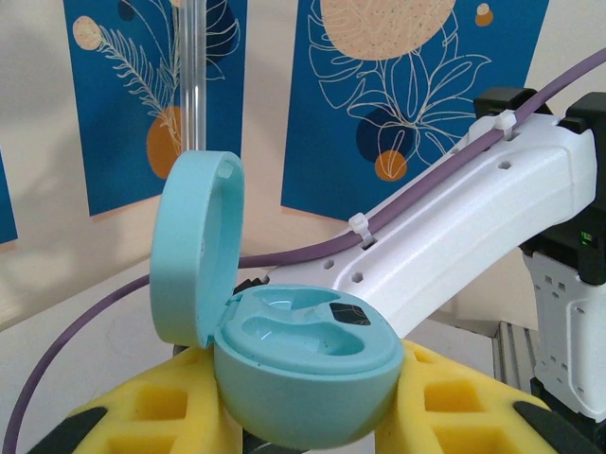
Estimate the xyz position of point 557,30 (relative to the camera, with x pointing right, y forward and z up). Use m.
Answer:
(0.388, 0.564, 0.299)

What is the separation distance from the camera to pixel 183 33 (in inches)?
30.77

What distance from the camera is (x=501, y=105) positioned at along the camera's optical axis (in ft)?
0.73

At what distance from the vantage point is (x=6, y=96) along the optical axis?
51.7 centimetres

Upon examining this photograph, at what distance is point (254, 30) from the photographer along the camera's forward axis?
75.3 cm

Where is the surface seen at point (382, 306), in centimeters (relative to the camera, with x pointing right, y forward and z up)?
(3.6, 17.3, -3.7)

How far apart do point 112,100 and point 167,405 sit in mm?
727

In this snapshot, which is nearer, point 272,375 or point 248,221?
point 272,375

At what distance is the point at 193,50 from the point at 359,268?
2.571 ft

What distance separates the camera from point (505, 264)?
687 millimetres

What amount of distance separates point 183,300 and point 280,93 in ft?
2.48

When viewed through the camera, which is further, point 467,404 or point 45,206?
point 45,206

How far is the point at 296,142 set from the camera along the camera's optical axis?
2.587 feet

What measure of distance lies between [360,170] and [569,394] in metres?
0.51

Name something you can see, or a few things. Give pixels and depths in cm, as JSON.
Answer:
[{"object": "charging case", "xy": [303, 378], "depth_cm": 6.6}]

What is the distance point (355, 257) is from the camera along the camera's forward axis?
0.600ft

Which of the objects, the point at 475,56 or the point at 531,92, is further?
the point at 475,56

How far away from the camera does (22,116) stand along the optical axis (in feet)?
1.78
